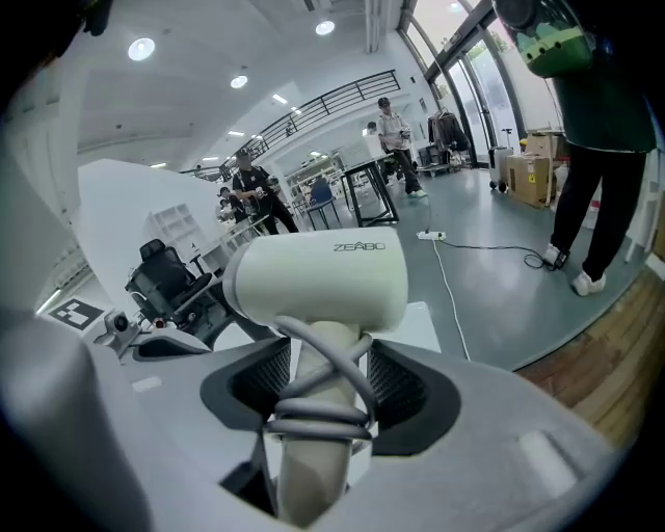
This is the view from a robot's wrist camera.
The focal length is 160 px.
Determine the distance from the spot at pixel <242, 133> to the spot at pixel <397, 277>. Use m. 7.70 meters.
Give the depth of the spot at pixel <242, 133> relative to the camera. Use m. 4.70 meters.
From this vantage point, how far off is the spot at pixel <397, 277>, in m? 0.10 meters.
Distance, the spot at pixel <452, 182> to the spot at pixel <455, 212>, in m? 1.52 meters.
